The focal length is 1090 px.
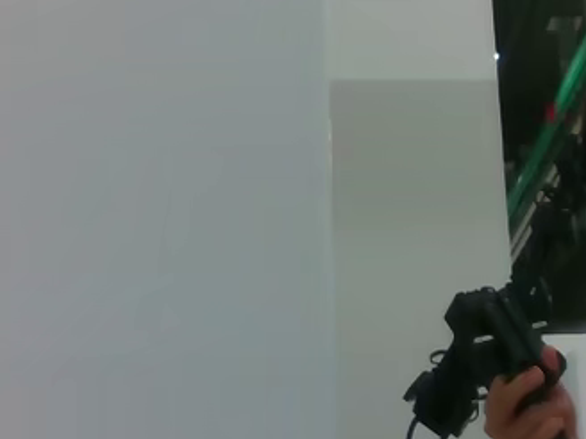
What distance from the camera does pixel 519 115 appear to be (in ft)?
22.505

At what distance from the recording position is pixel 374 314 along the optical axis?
202.2 cm

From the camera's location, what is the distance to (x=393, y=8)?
2345 millimetres

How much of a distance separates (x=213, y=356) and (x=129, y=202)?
0.147m

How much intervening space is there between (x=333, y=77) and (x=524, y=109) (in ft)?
15.842

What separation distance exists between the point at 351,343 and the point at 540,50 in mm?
5403

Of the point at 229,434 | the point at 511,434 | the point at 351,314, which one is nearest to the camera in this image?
the point at 229,434

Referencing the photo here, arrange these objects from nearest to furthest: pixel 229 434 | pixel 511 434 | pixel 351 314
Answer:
pixel 229 434 → pixel 511 434 → pixel 351 314

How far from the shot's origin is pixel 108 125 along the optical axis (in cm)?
91.8

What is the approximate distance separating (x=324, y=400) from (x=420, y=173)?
1.349 m

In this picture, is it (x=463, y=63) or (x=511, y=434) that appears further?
(x=463, y=63)

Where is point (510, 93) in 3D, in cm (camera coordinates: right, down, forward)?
(138.4, -80.5, 691.7)

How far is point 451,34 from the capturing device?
231.1cm

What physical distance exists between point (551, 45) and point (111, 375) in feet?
21.600

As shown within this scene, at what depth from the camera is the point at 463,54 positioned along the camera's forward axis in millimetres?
2289

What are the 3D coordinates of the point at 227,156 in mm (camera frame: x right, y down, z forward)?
(-54, -53, 914)

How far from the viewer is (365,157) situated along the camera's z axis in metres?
2.161

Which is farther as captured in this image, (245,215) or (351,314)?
(351,314)

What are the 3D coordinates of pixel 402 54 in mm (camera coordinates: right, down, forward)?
(231, -348, 2291)

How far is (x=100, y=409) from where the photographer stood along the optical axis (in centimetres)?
82.8

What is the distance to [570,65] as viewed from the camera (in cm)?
670.2

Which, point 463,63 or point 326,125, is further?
point 463,63

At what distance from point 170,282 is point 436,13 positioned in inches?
63.06
